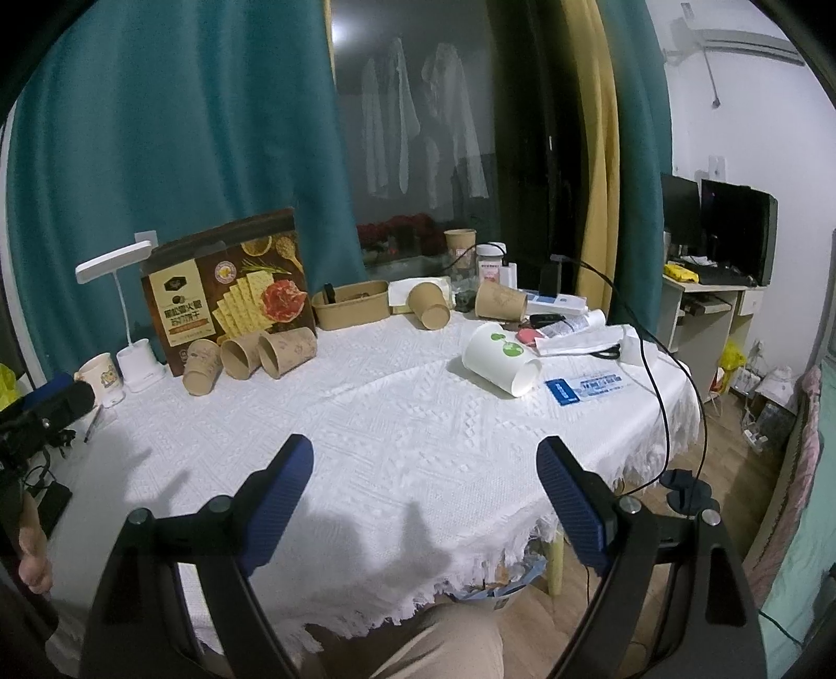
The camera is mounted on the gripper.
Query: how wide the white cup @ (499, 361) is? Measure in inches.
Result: 2.4 inches
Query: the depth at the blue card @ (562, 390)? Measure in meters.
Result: 0.378 meters
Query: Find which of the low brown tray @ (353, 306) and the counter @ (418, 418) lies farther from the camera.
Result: the low brown tray
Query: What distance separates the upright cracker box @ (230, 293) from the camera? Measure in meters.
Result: 0.505 meters
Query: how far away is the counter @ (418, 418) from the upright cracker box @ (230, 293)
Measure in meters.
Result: 0.416 meters
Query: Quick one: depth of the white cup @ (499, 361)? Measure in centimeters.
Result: 36.9 centimeters
